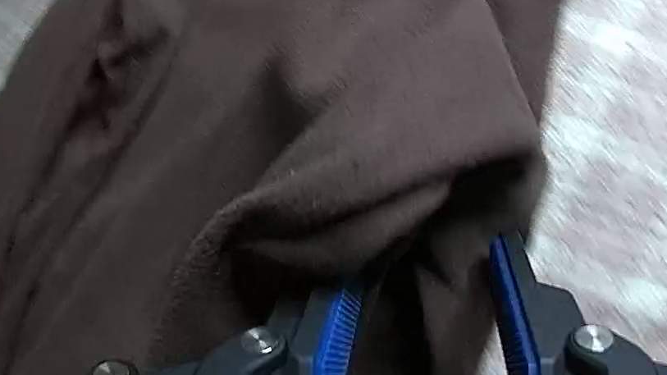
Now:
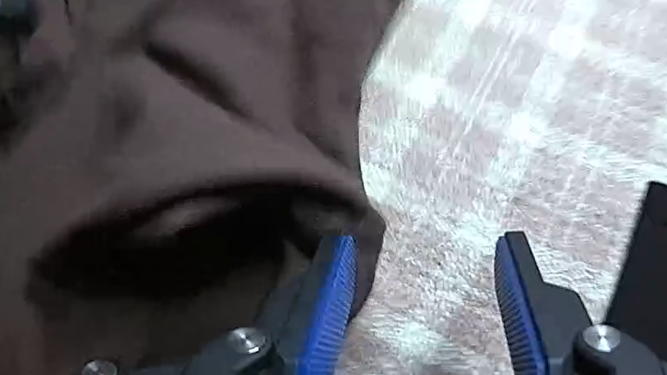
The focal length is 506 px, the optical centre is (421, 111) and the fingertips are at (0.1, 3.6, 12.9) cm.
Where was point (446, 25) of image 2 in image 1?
out of view
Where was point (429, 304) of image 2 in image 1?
[652, 257]
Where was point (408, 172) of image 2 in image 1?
[614, 123]
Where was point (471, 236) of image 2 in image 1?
out of view
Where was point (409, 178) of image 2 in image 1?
[616, 129]
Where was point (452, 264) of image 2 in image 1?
out of view
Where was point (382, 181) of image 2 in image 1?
[588, 133]
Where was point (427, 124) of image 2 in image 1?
[626, 75]
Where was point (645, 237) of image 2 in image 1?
out of view
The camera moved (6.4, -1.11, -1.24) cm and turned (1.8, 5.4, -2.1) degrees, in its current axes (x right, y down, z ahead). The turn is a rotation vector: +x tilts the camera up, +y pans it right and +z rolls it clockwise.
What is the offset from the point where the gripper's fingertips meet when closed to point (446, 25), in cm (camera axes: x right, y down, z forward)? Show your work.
Same point in image 1: out of view, so can't triangulate
Depth ~ 24.0 cm
Right of the camera = (x - centre x) * depth / focal length = (446 - 421) * 24.0 / 506 = 1.2 cm
Down from the camera = (y - centre y) * depth / focal length = (25 - 111) * 24.0 / 506 = -4.1 cm
Offset = (right, down, depth) - fingertips = (1.2, -4.1, 24.0) - (0.1, 3.6, 12.9) = (1.1, -7.7, 11.1) cm
Between the fingers? no
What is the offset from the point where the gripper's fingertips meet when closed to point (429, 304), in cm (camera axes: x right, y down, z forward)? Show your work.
Same point in image 1: (652, 257)
Lens distortion: too large to triangulate
Depth ~ 18.2 cm
Right of the camera ~ 0.3 cm
Down from the camera ~ 7.3 cm
Offset = (right, down, depth) - fingertips = (0.3, 7.3, 18.2) - (0.1, 3.6, 12.9) = (0.2, 3.7, 5.3) cm
Between the fingers? no
